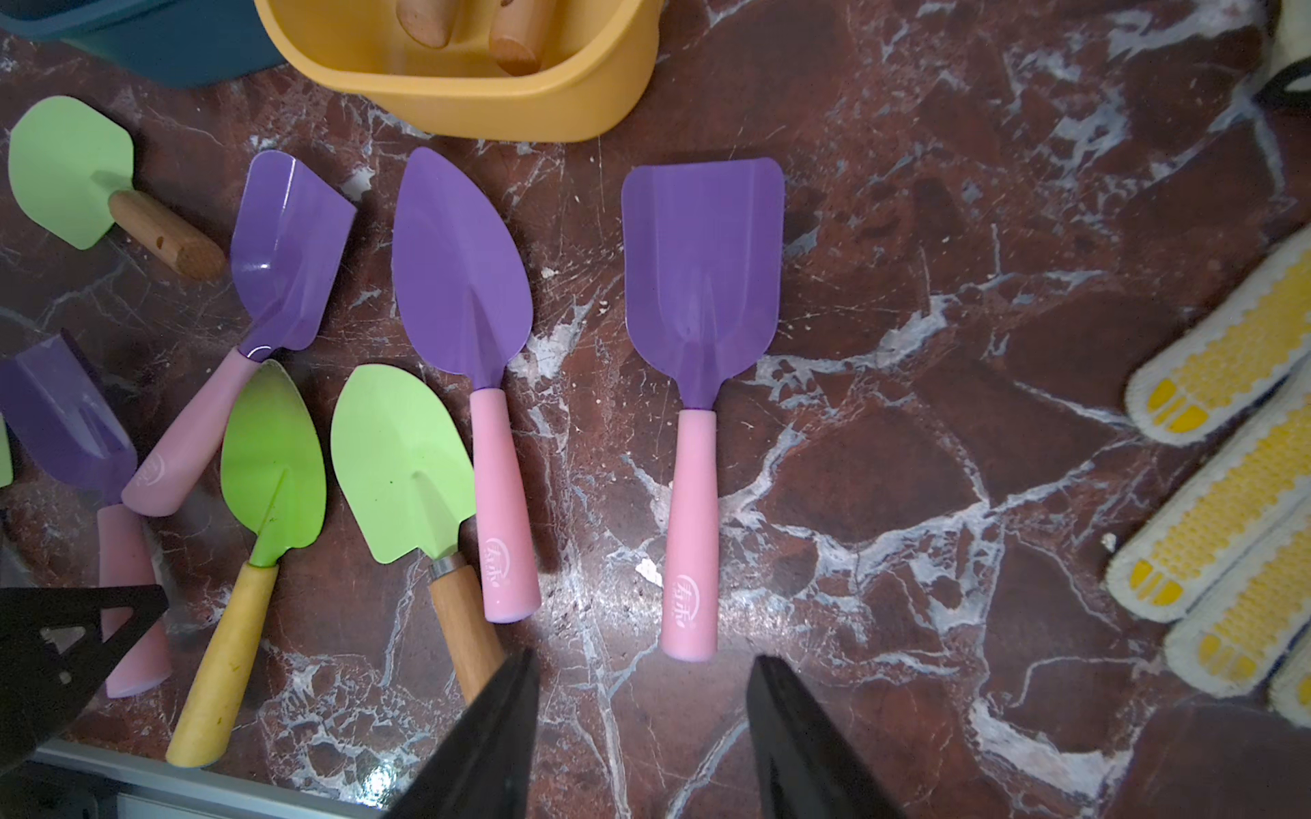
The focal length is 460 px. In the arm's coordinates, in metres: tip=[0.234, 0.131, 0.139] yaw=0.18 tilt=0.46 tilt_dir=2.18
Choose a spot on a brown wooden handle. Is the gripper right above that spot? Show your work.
Brown wooden handle: at (184, 248)
Where the gripper would land: (693, 521)
Error right in the image ≈ -0.253 m
Error up in the image ≈ 0.117 m
Image right, in the arm's axes = (cos(yaw), sin(yaw)) = (cos(0.18), sin(0.18)) = (0.984, 0.179)
Image up, in the arm's axes = (-sin(yaw), cos(yaw)) = (-0.179, 0.984)
Move = error right · image right + error up · image up = -0.253 · (0.984, 0.179) + 0.117 · (-0.179, 0.984) = (-0.270, 0.070) m
New position = tip + move = (0.234, 0.131) + (-0.270, 0.070) = (-0.036, 0.201) m
Length of the move = √((-0.270)² + 0.070²) = 0.279 m
Lined up (within 0.02 m)? 0.279 ≥ 0.02, so no
